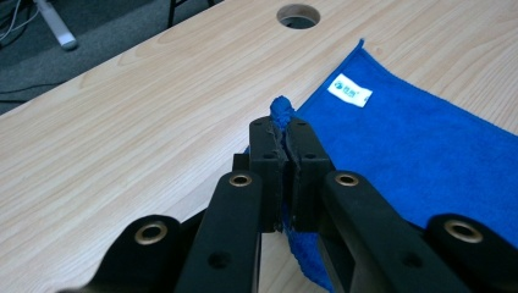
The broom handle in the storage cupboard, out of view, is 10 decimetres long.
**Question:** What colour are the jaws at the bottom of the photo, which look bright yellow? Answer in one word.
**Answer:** Black

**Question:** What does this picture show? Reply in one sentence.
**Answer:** A gripper is pinching part of a blue cloth that lies on a light wooden table.

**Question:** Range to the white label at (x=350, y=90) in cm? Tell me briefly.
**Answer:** 23.0 cm from the camera.

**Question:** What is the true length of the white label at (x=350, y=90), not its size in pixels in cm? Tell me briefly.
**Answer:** I'd guess 3.2 cm.

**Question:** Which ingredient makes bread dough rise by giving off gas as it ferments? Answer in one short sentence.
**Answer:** Yeast makes the dough rise.

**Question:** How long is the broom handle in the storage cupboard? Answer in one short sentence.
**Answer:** The broom handle is 10 decimetres long.

